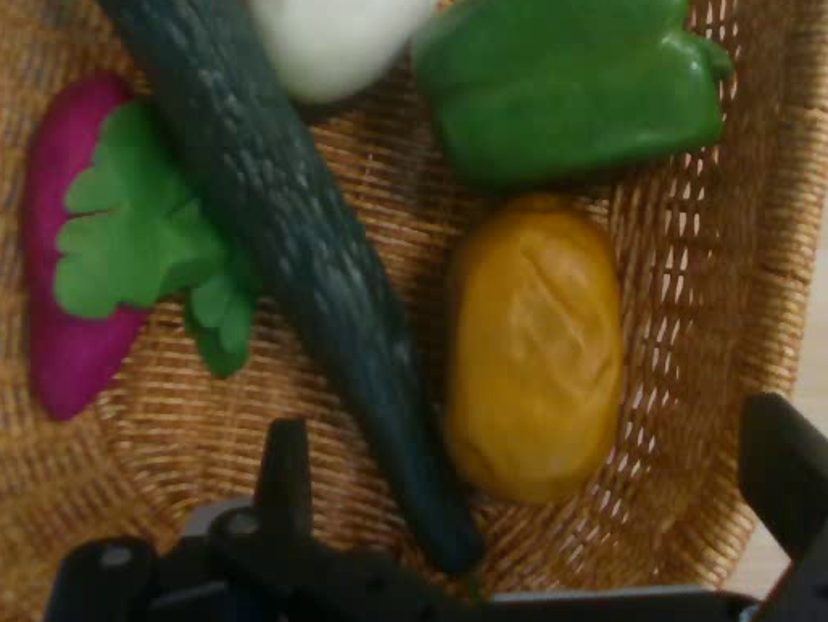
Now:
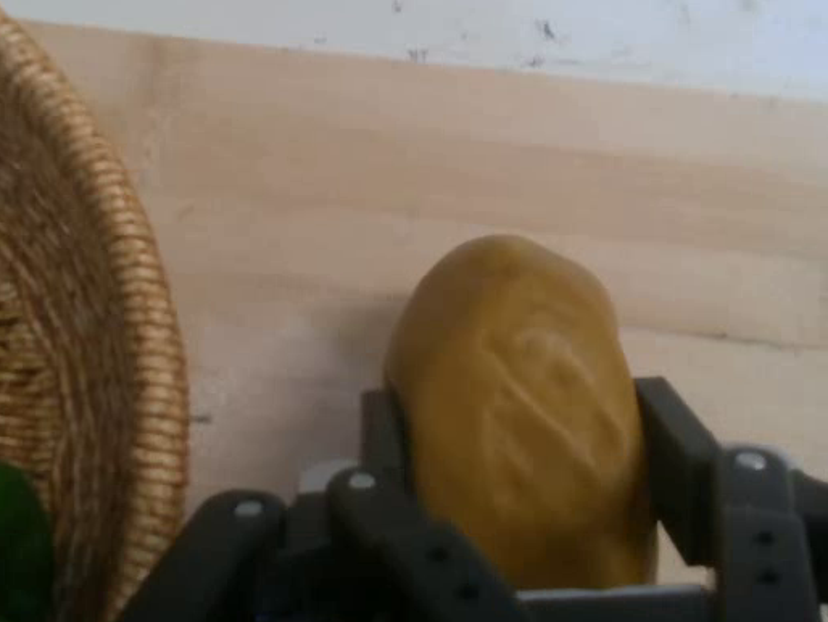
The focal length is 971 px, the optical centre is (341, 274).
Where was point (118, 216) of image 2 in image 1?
out of view
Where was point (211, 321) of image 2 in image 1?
out of view
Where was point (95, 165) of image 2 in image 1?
out of view
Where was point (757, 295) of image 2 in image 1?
out of view
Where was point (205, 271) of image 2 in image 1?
out of view
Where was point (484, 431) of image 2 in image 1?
out of view
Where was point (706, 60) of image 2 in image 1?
out of view
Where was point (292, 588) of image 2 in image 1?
out of view
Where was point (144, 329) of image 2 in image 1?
out of view
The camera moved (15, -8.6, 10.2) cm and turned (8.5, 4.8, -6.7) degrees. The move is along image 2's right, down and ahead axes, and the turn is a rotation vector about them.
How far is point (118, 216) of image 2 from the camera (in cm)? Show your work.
In image 1: out of view, so can't triangulate
Depth: about 19.4 cm
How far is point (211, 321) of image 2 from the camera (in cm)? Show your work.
In image 1: out of view, so can't triangulate
Depth: about 26.2 cm
